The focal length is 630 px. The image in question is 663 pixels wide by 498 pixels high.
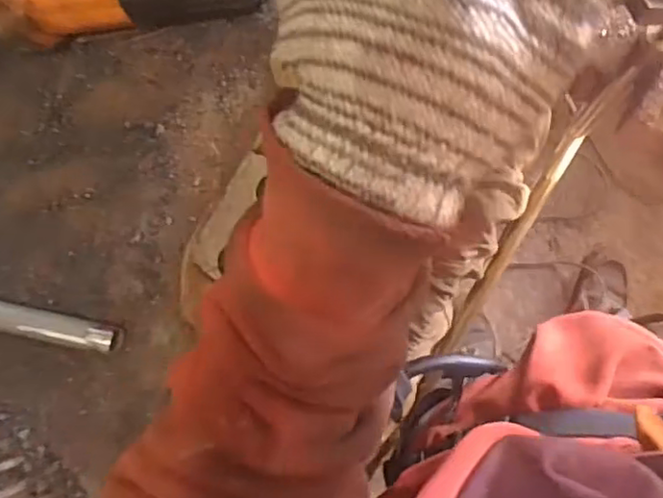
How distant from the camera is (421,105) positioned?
0.184 metres

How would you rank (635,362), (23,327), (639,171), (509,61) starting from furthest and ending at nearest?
(639,171)
(23,327)
(635,362)
(509,61)

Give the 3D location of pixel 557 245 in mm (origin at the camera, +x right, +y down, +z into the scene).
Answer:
(458, -8, 1233)

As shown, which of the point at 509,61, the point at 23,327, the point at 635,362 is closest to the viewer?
the point at 509,61

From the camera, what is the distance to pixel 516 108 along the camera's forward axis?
7.38 inches

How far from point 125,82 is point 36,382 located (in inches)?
10.03

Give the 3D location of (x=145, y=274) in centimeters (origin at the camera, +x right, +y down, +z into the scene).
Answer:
(-15.0, 1.9, 53.6)

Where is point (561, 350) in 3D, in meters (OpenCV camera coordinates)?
(0.171, 0.074, 0.460)

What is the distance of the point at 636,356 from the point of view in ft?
1.424

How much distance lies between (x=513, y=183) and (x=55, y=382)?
0.401m

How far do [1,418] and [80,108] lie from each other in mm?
255

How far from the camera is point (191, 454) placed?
0.857 ft

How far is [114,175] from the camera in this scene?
541mm

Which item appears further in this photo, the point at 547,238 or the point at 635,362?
the point at 547,238

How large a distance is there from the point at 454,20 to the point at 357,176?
5.6cm

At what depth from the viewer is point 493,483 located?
9.53 inches

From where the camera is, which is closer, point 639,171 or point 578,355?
point 578,355

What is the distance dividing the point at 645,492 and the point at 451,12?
0.599 ft

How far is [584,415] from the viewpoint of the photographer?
41.1cm

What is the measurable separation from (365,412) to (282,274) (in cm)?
8.4

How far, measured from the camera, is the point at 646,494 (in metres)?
0.226

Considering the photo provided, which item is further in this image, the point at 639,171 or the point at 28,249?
the point at 639,171

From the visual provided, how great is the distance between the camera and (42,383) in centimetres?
54.8
